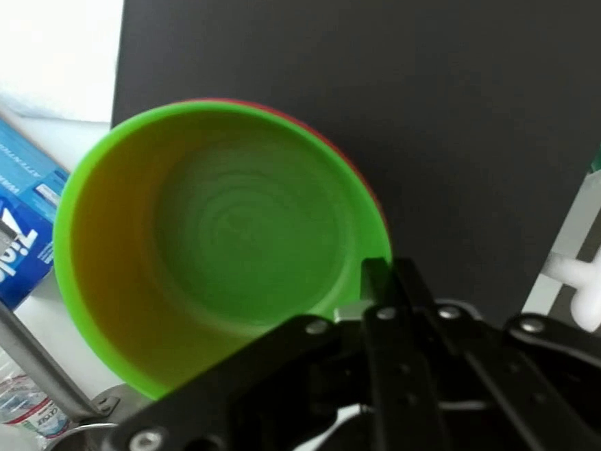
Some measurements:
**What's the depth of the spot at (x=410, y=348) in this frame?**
4.1 in.

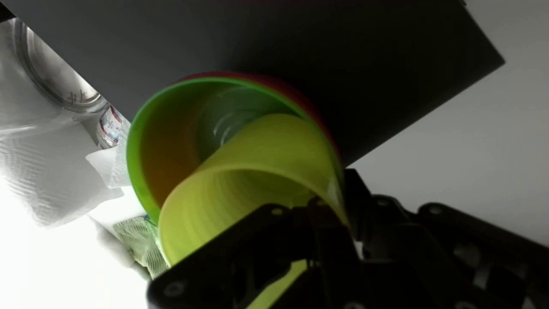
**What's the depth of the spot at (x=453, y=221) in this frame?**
4.5 in.

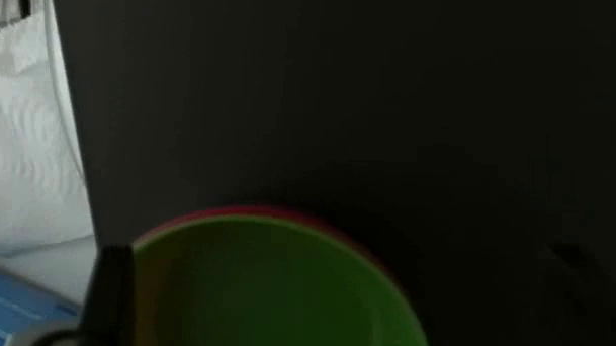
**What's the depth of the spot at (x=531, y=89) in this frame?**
10.6 in.

